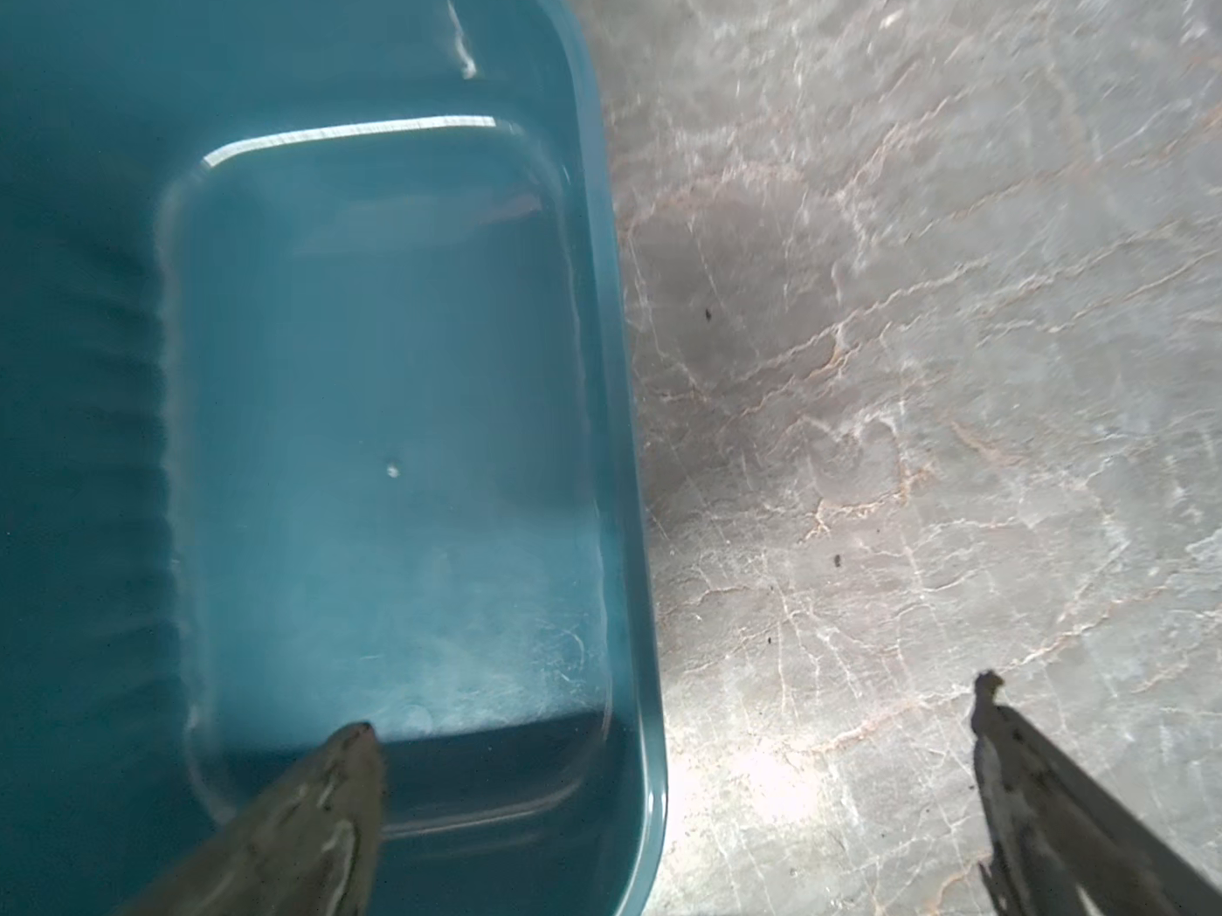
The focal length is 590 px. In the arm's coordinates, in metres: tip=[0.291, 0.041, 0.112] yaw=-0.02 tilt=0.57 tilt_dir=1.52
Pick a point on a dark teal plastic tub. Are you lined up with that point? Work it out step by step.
Dark teal plastic tub: pixel (261, 464)
Spot straight below the gripper: (671, 702)
Offset right in the image ≈ -0.136 m
Offset up in the image ≈ 0.054 m
Image right, in the arm's axes = (cos(yaw), sin(yaw)) = (cos(-0.02), sin(-0.02)) = (1.000, -0.020)
Image up, in the arm's axes = (-sin(yaw), cos(yaw)) = (0.020, 1.000)
Move = offset right × image right + offset up × image up = -0.136 × (1.000, -0.020) + 0.054 × (0.020, 1.000) = (-0.135, 0.057) m
Goal = tip + move = (0.291, 0.041) + (-0.135, 0.057) = (0.156, 0.098) m
Length of the move = √((-0.135)² + 0.057²) = 0.147 m
Lined up (within 0.02 m)? 0.147 ≥ 0.02, so no
